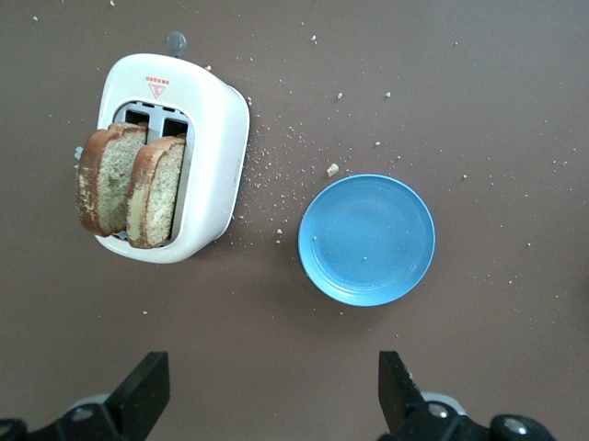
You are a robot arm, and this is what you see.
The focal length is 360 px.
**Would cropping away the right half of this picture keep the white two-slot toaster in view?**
yes

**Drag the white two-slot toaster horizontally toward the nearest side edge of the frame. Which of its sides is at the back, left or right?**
right

